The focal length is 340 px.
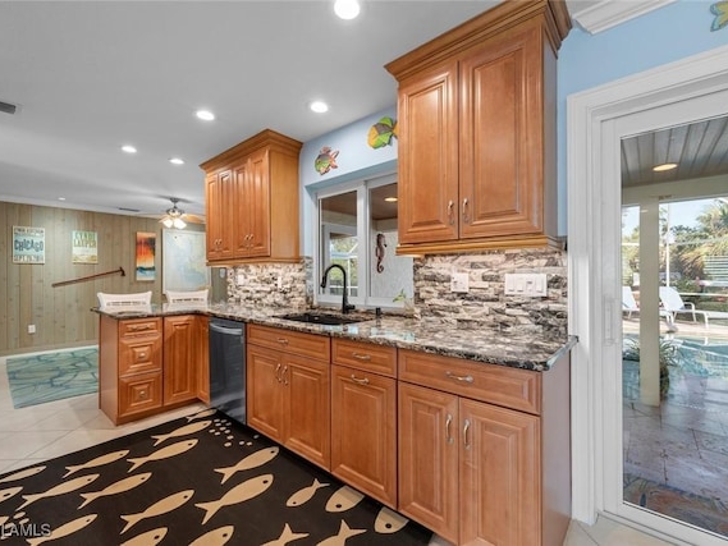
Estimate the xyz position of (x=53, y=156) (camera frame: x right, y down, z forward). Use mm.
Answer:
(-3236, -1215, 3648)

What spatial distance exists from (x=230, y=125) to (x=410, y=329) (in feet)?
7.52

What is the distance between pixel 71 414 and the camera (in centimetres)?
306

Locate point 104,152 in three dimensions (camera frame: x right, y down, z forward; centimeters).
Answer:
(-266, -123, 357)

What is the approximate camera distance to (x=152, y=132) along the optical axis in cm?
307

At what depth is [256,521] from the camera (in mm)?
1695

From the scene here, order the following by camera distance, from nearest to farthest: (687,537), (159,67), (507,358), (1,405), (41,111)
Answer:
(507,358)
(687,537)
(159,67)
(41,111)
(1,405)

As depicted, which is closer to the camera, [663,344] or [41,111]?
[663,344]

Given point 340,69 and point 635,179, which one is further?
point 340,69

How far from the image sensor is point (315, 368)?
2.03m

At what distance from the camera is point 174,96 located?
2444 millimetres

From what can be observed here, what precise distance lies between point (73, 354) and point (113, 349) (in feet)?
11.8

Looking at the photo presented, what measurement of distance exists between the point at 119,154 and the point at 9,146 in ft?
2.89

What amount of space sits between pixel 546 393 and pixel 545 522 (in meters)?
0.48

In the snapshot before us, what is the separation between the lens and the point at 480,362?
1.36 meters

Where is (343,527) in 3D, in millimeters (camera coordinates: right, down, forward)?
(-95, 1216, 1634)

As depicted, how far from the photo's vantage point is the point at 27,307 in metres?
5.60

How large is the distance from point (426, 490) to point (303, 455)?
2.90ft

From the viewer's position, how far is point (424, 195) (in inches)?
74.9

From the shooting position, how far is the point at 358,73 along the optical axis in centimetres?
213

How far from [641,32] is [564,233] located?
930mm

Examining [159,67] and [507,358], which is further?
[159,67]

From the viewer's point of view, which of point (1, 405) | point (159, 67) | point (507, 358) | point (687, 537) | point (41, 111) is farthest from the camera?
point (1, 405)
